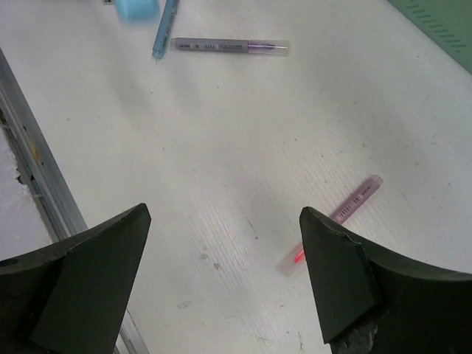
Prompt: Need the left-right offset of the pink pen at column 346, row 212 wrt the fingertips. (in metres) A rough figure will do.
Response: right by 0.10 metres

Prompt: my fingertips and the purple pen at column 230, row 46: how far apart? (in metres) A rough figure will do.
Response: ~0.20 metres

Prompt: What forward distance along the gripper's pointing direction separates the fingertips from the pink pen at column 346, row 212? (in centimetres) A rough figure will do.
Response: ~6 centimetres

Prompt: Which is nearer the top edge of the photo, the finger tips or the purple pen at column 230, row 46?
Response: the purple pen at column 230, row 46

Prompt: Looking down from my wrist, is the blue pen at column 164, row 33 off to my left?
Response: yes

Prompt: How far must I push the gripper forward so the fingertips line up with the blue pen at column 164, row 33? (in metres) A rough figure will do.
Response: ~0.22 metres

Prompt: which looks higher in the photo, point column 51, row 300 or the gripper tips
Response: the gripper tips

